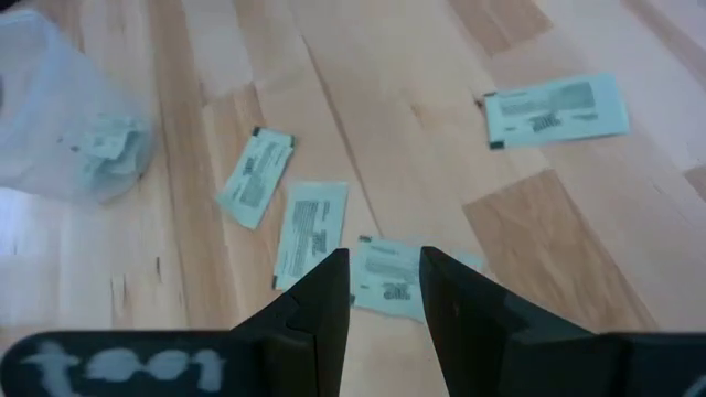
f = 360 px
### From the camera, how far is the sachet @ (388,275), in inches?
6.9 in

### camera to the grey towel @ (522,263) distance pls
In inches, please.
No grey towel in view, so I can't say.

